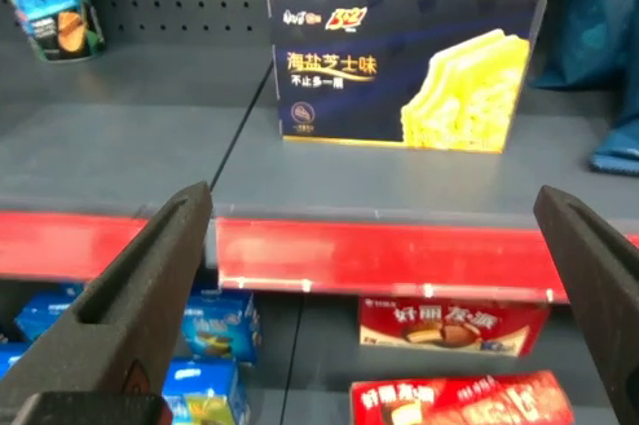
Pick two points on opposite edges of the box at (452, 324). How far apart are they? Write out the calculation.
True size: about 26.9 cm
Endpoints: (360, 319), (539, 330)
Size in pixels = sqrt((539 - 360)^2 + (330 - 319)^2) = 179 px
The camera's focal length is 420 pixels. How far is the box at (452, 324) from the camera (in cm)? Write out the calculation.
Depth = focal length * true size / size in pixels = 420 * 26.9 / 179 = 63.1 cm
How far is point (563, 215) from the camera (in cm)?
11.1
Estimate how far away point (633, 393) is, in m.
0.081
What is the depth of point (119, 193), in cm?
27.4
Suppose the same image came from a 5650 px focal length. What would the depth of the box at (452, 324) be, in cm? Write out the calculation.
Depth = focal length * true size / size in pixels = 5650 * 26.9 / 179 = 849.1 cm
